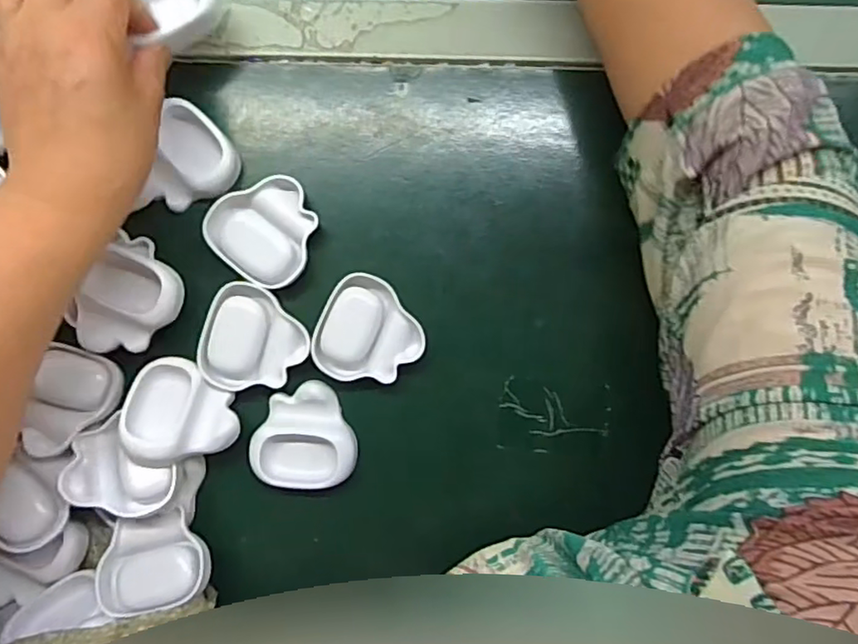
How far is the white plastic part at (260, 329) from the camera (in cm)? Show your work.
Opposite edges: (198, 343), (310, 343)
Actual size ≈ 6.7 cm
Apparent size = 310 − 198 = 112 px
Focal length ≈ 610 px
Distance = focal length × actual size ÷ apparent size = 610 × 6.7 ÷ 112 = 36.5 cm
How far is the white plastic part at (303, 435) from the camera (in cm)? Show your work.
Opposite edges: (307, 380), (307, 490)
Actual size ≈ 6.7 cm
Apparent size = 490 − 380 = 110 px
Distance = focal length × actual size ÷ apparent size = 610 × 6.7 ÷ 110 = 37.2 cm
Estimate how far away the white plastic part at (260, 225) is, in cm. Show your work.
Opposite edges: (201, 227), (318, 227)
Actual size ≈ 7.0 cm
Apparent size = 318 − 201 = 117 px
Distance = focal length × actual size ÷ apparent size = 610 × 7.0 ÷ 117 = 36.5 cm
